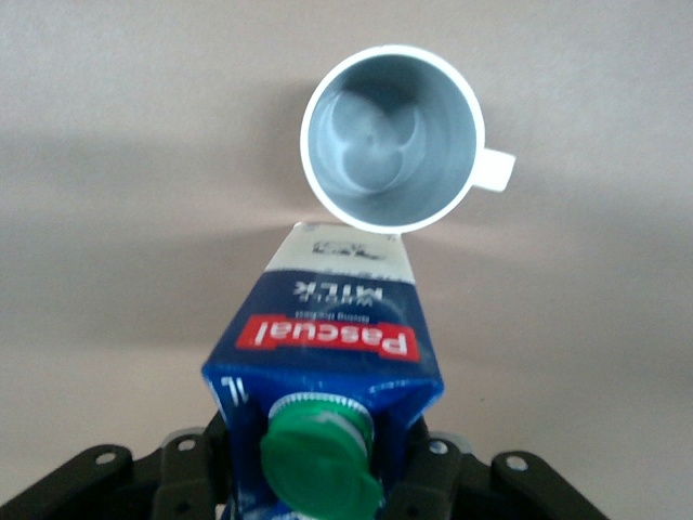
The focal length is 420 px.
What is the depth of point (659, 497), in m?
0.390
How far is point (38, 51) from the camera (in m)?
0.253
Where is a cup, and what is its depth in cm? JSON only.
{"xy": [393, 152], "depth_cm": 27.8}
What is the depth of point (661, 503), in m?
0.392
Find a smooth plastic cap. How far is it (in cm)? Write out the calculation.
Pixel: (316, 446)
Endpoints: (261, 457), (368, 457)
Apparent span = 368 - 261 = 107 px
Physical span ≈ 2.9 cm
Distance = focal length * physical span / apparent span = 420 * 2.9 / 107 = 11.4 cm
